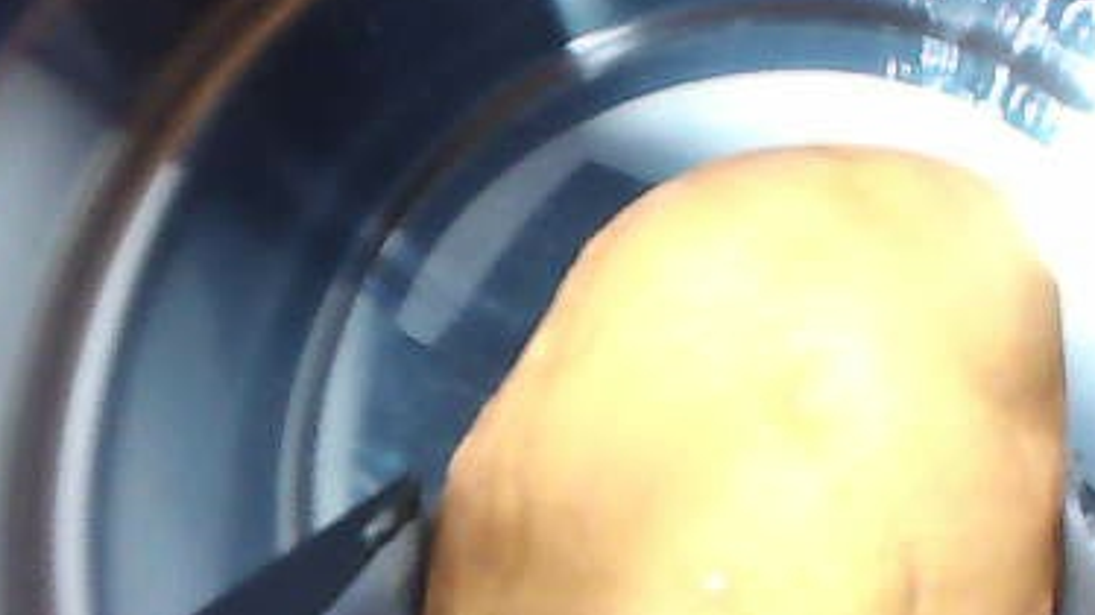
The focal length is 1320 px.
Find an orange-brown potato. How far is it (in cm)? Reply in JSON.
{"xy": [742, 440], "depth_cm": 10.8}
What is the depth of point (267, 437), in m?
0.171
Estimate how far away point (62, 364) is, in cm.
14.5
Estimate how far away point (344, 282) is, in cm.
17.8
